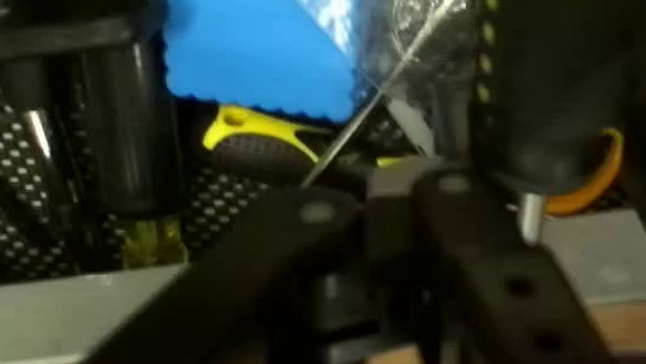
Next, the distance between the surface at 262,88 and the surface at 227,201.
It's about 2.3 inches.
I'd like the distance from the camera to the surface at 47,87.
About 13.1 inches.
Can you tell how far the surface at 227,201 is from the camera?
14.3 inches, roughly.
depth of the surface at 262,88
Roughly 12.9 inches.
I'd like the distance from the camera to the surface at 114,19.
Close to 12.1 inches.
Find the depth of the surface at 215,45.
The surface at 215,45 sits about 12.7 inches away.
